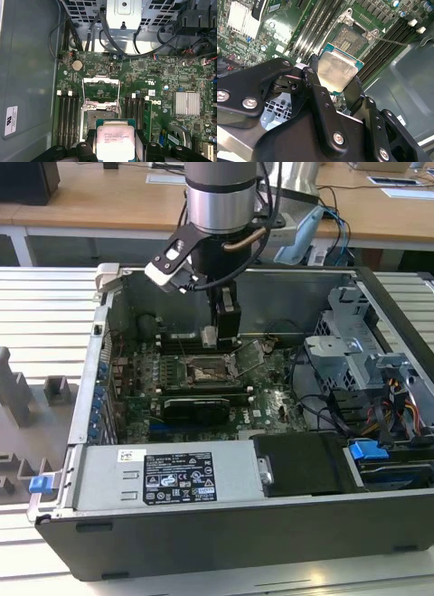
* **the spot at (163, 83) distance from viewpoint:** 257mm
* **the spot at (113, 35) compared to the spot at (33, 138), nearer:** the spot at (33, 138)
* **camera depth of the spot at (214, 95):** 253mm
